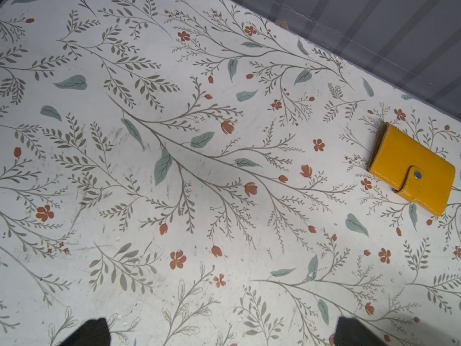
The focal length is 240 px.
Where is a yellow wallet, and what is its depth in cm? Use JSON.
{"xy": [416, 172], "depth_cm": 29.6}
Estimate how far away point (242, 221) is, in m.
0.258
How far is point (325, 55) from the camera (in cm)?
34.6
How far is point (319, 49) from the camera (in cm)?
34.6
